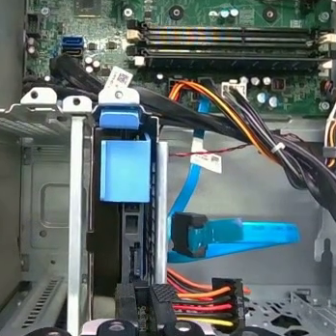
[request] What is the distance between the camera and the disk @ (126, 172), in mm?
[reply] 161
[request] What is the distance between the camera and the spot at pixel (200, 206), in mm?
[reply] 326
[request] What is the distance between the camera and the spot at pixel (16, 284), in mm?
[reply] 285
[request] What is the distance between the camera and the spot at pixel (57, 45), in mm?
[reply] 293
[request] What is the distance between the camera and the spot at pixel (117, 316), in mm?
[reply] 134
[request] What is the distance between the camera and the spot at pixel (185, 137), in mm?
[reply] 315
